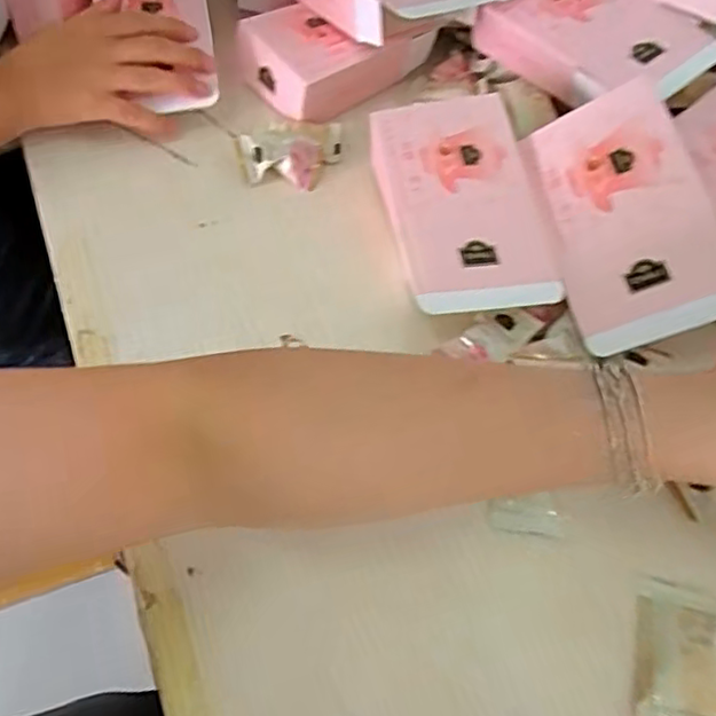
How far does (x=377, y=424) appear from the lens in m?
0.27

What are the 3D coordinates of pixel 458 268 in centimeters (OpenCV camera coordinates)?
(5.7, -5.1, 41.0)

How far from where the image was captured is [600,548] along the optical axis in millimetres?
360

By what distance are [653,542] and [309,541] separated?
6.64 inches

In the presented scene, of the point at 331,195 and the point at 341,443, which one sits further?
the point at 331,195

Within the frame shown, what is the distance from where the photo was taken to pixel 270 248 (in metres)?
0.46

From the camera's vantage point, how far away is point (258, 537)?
35.0 centimetres

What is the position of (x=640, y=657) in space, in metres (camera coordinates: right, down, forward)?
(0.125, 0.133, 0.329)

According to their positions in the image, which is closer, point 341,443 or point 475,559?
point 341,443

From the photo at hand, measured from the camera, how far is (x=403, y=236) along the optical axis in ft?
1.41

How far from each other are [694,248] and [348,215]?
0.20 m

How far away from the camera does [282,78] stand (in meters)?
0.52

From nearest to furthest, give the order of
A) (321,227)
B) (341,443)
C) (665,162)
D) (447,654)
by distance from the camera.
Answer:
1. (341,443)
2. (447,654)
3. (665,162)
4. (321,227)

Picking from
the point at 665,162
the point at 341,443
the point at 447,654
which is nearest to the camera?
the point at 341,443

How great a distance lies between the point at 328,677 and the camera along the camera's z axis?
0.32m

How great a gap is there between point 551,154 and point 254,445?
0.29 meters

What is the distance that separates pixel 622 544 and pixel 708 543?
0.04 m

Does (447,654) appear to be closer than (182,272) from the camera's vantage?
Yes

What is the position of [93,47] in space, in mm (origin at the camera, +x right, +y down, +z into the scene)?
(-183, -215, 472)

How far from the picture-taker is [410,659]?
328mm

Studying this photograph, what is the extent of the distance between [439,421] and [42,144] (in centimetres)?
37.5

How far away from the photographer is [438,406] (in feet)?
0.88

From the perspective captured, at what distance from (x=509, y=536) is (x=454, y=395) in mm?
125
